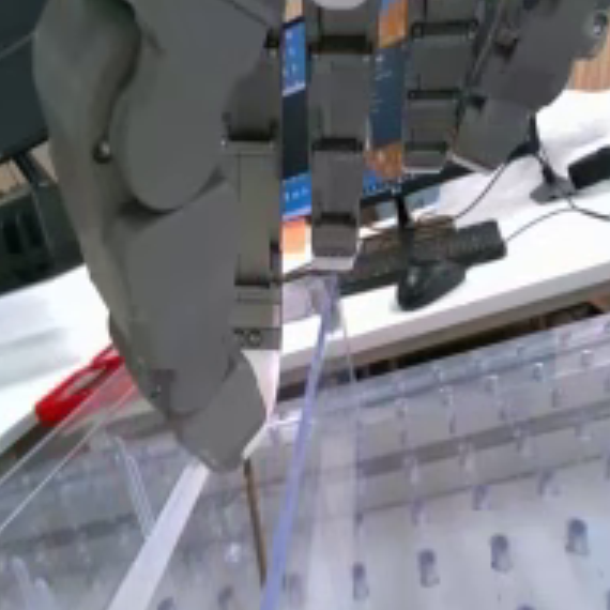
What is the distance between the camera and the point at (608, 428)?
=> 18.1 cm
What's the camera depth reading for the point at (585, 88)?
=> 213.7 cm
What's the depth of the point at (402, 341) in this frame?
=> 56.0 cm
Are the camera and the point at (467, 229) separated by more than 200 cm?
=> nope
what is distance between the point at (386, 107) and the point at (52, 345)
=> 78.3 cm
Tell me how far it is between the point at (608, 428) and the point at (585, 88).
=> 248.5 cm
